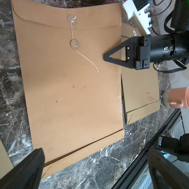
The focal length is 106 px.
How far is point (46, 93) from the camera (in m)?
0.220
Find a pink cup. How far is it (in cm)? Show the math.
Pixel: (179, 97)
Edges: (177, 88), (177, 108)
Size in pixels = 108 − 88 = 20 px
Physical size ≈ 9.0 cm
Depth = focal length × physical size ÷ size in pixels = 106 × 9.0 ÷ 20 = 47.7 cm
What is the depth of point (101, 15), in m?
0.280
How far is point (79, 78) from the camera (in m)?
0.264
